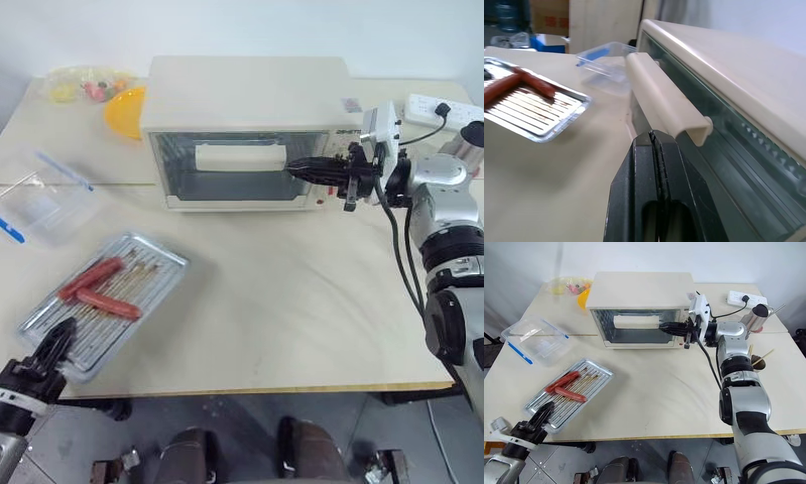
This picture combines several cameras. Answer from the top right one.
Q1. What's the minimum gripper opening that fits around the handle at (663, 98)?
A. 0.005 m B. 0.018 m C. 0.033 m D. 0.009 m
A1. C

Q2. Find the depth of the handle at (663, 98).
A. 0.074 m B. 0.249 m C. 0.040 m D. 0.136 m
A2. D

